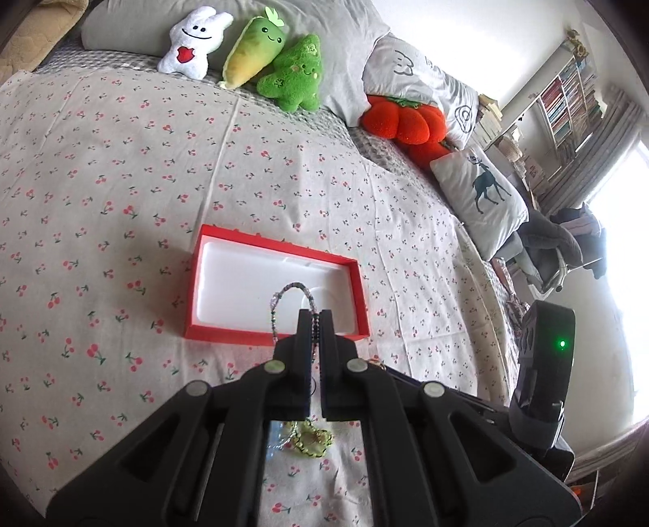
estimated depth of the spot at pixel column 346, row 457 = 0.202 m.
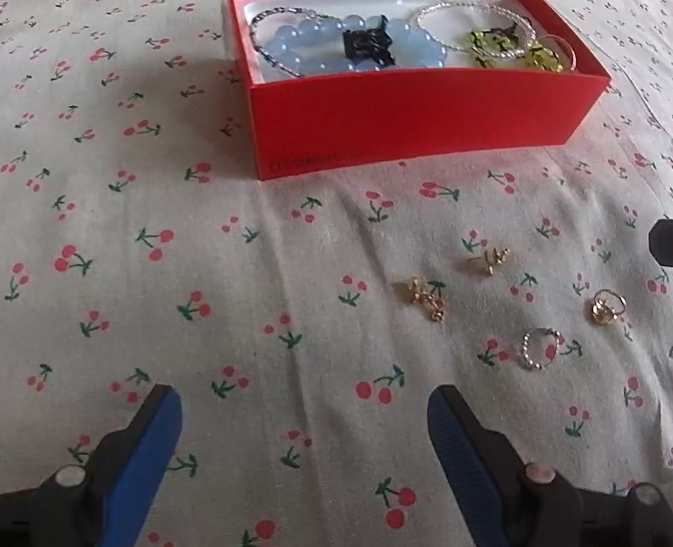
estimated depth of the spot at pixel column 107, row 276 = 0.141 m.
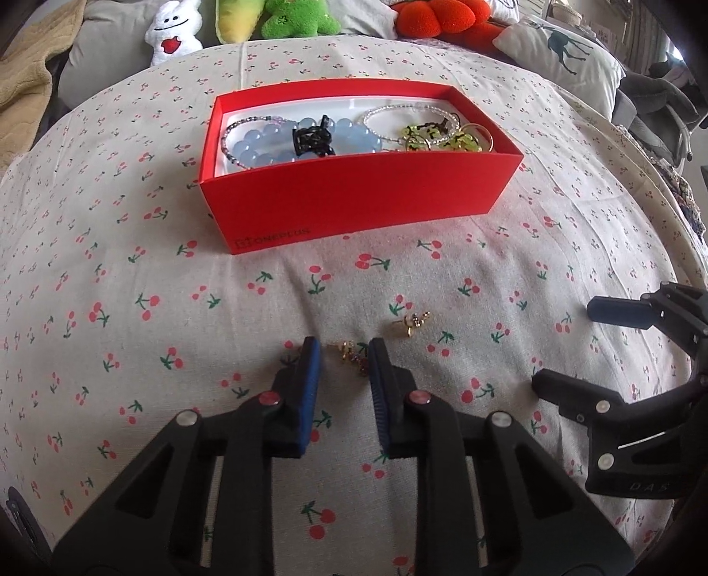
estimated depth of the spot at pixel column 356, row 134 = 0.142 m.
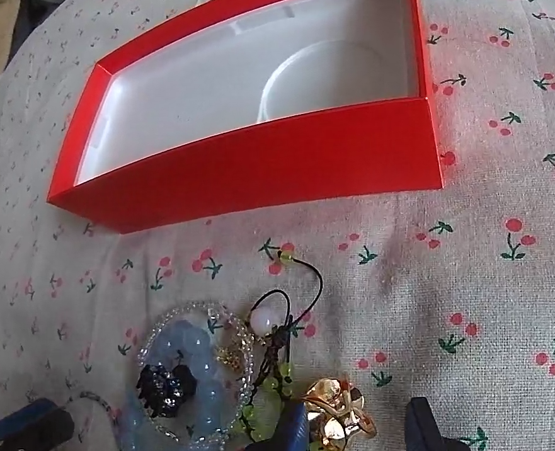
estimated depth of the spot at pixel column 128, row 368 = 0.176 m.
